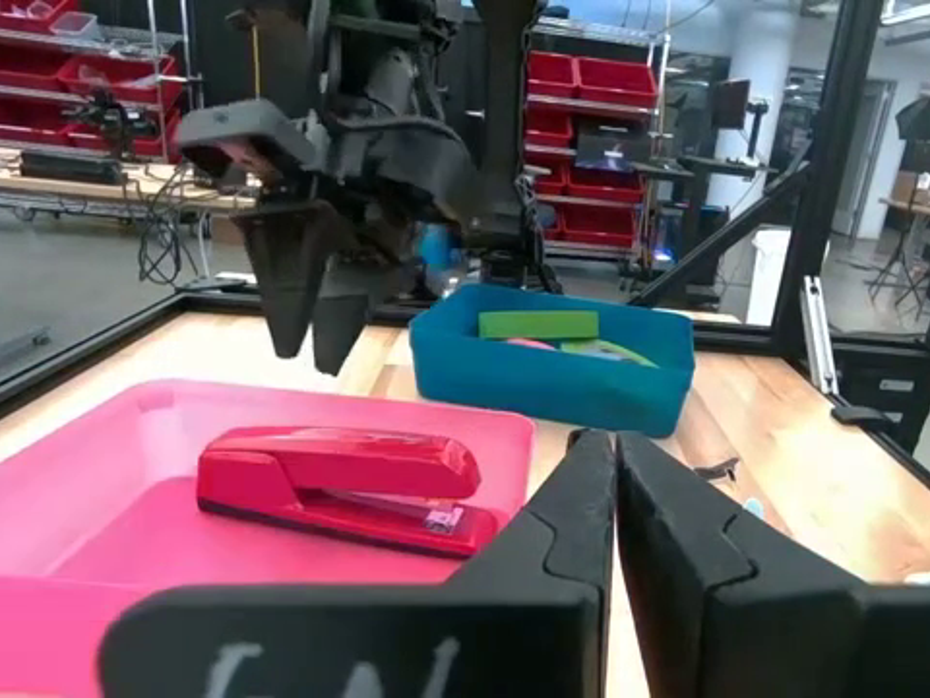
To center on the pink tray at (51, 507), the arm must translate left.
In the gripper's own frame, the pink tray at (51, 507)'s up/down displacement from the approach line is 13.0 centimetres down.
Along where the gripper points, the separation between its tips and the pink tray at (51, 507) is 17.9 centimetres.
